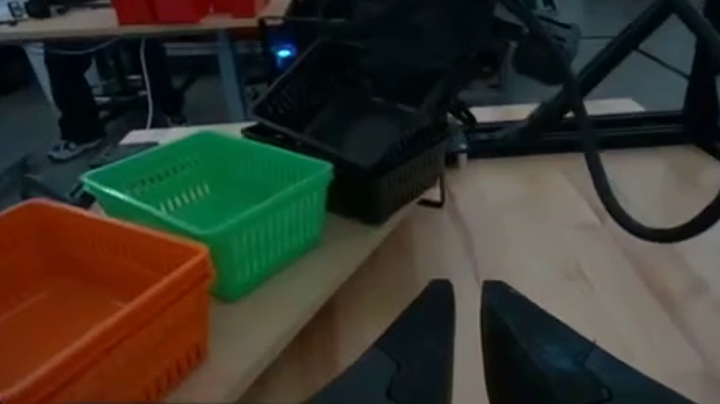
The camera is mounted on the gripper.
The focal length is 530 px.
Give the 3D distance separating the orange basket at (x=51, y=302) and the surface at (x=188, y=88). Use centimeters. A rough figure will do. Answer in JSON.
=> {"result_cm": 362}
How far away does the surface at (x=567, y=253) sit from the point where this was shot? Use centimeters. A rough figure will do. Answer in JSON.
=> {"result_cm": 45}
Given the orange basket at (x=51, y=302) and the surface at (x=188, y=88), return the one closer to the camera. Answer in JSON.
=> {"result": "orange basket at (x=51, y=302)"}
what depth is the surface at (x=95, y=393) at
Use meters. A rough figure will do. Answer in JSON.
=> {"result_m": 0.25}
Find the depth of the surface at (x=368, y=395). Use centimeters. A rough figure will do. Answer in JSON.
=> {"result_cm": 6}
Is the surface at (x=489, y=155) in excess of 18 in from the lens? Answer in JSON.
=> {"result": true}
